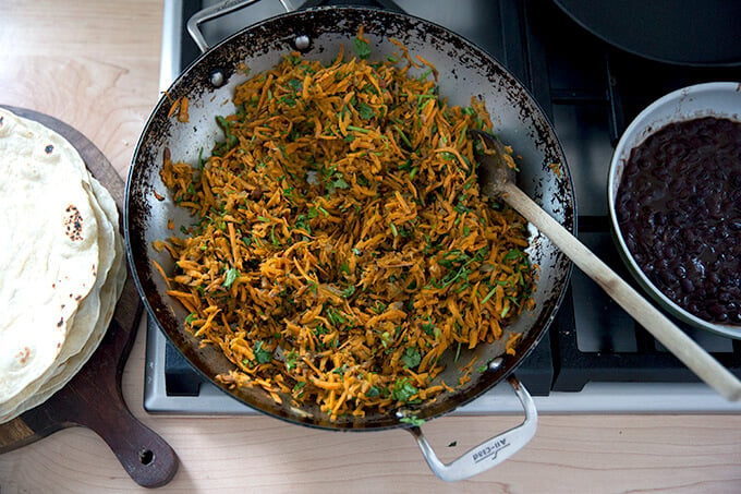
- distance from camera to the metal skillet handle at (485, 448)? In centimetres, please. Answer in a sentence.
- The metal skillet handle at (485, 448) lies at roughly 68.2 centimetres from the camera.
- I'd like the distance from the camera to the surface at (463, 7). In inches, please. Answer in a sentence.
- From where the picture was taken, the surface at (463, 7) is about 33.7 inches away.
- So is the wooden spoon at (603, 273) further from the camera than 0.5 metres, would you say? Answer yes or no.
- Yes.
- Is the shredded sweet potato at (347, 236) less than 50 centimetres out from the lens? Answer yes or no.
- No.
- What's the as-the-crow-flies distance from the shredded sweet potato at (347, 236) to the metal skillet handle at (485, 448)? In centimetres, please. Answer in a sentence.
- As the crow flies, the shredded sweet potato at (347, 236) to the metal skillet handle at (485, 448) is 20.3 centimetres.
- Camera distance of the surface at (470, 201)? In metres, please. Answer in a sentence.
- The surface at (470, 201) appears at a camera distance of 0.753 metres.
